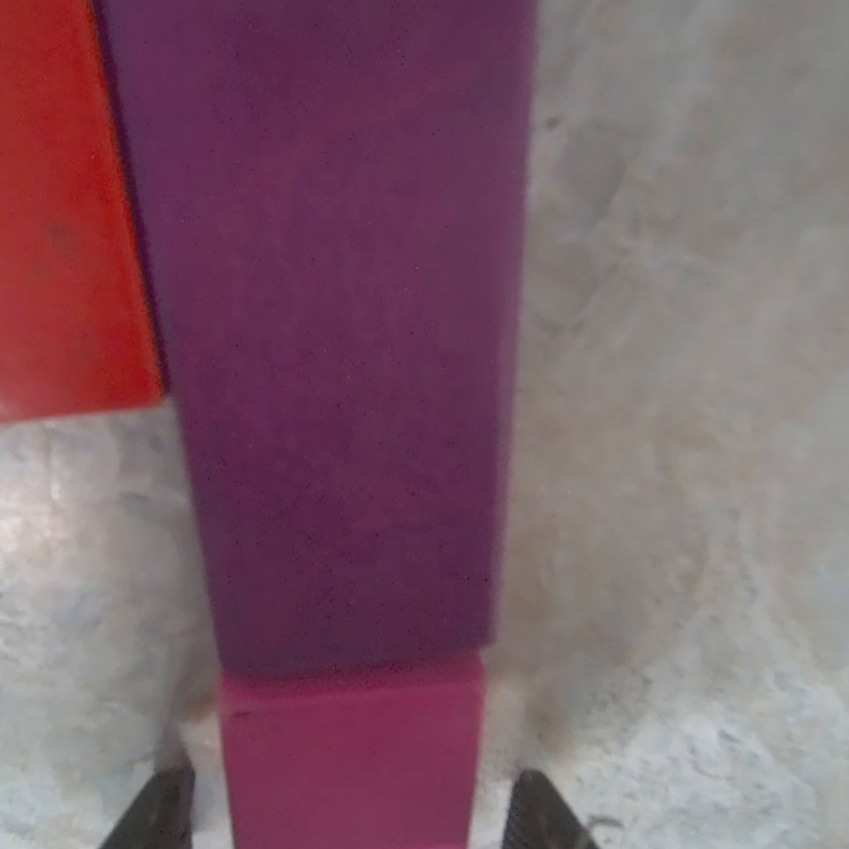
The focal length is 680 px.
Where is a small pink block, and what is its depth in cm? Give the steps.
Pixel: (349, 749)
Edge pixels: (234, 835), (469, 818)
Span in the image = √((469 − 234)² + (835 − 818)²) = 236 px
Physical span ≈ 2.8 cm
Depth = focal length × physical span ÷ span in the image = 680 × 2.8 ÷ 236 = 8.1 cm
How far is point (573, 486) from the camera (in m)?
0.082
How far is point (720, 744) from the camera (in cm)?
10.5
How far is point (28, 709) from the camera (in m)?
0.089
